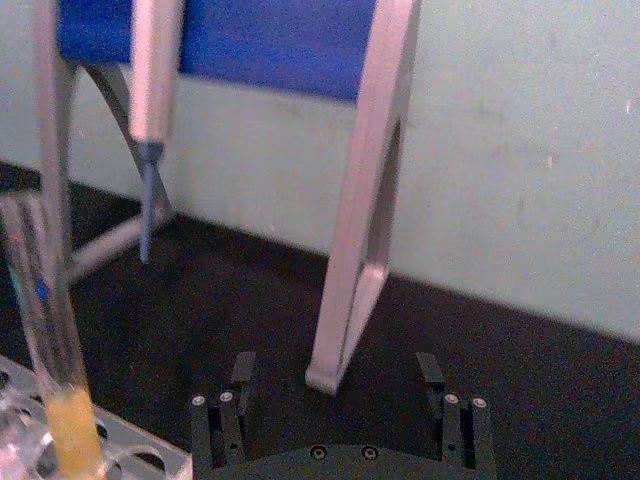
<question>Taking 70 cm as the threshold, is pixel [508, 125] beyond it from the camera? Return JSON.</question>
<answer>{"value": false}</answer>
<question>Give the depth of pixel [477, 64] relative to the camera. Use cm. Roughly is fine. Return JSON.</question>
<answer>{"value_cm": 32}</answer>
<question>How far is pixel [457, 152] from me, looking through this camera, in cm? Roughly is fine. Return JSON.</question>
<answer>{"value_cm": 36}</answer>
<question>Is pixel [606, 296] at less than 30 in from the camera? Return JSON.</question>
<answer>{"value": true}</answer>
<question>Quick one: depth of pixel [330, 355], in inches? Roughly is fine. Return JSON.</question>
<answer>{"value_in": 12}</answer>
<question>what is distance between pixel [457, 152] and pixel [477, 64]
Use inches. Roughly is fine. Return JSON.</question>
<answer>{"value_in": 3}</answer>
